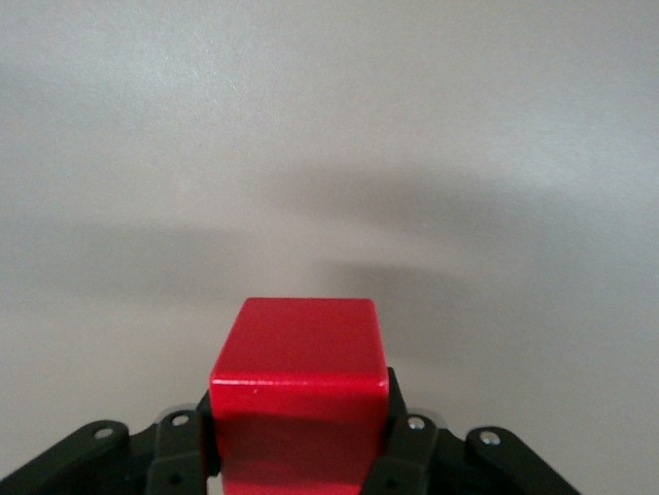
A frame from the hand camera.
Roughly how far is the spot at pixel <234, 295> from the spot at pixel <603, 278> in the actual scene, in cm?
I get 25.2 centimetres.

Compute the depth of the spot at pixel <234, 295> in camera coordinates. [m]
0.268 metres or so.

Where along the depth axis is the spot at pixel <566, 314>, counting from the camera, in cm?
I'd say 27.8 centimetres.

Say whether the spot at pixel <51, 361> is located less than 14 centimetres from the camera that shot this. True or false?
False

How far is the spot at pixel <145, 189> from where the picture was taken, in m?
Looks like 0.247 metres.

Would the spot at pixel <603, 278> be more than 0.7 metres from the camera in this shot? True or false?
False

